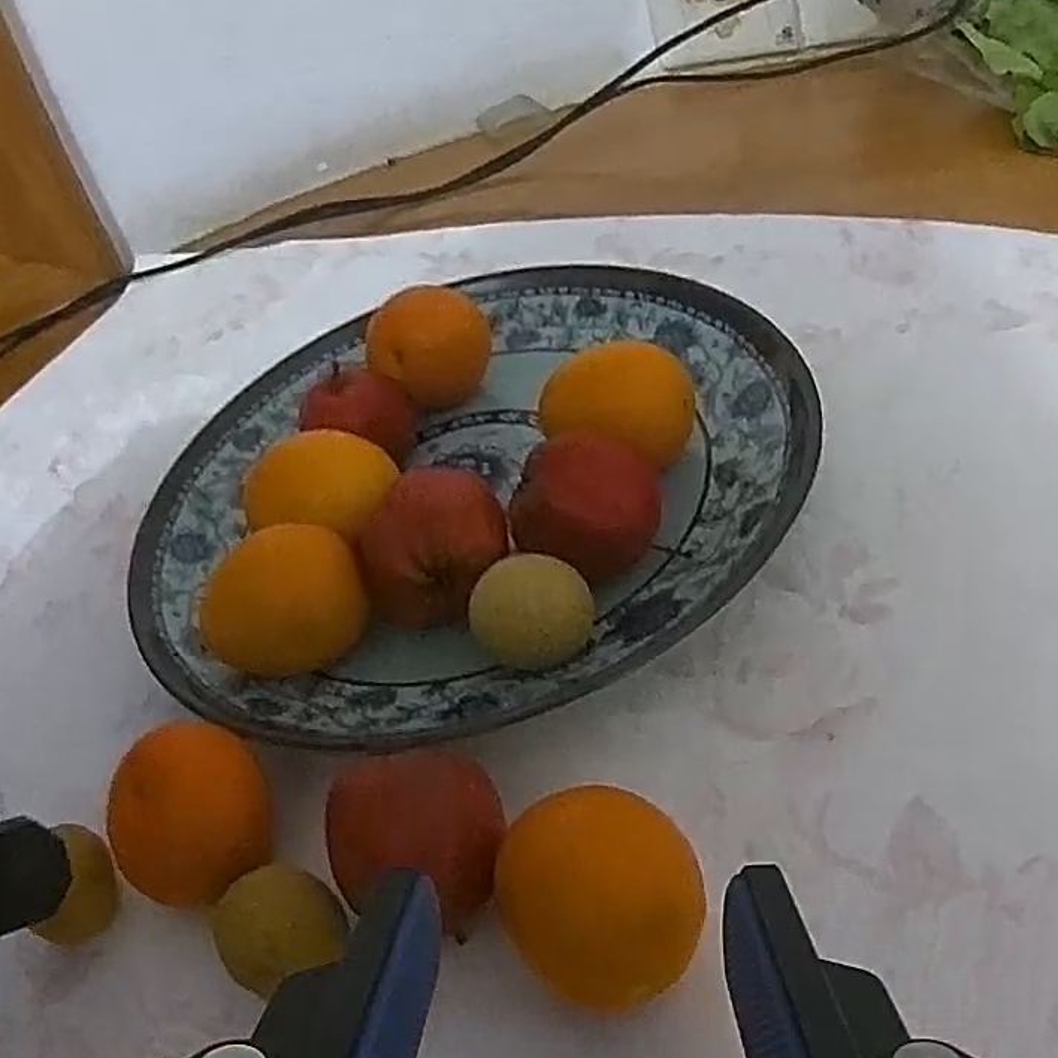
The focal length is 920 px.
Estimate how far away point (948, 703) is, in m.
0.17
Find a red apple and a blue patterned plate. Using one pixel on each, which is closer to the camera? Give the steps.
Red apple: at (414, 827), depth ≈ 14.1 cm
Blue patterned plate: at (765, 461), depth ≈ 20.2 cm
Depths: 14.1 < 20.2
Closer: red apple
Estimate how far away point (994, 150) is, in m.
0.34
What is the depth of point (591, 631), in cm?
18.6
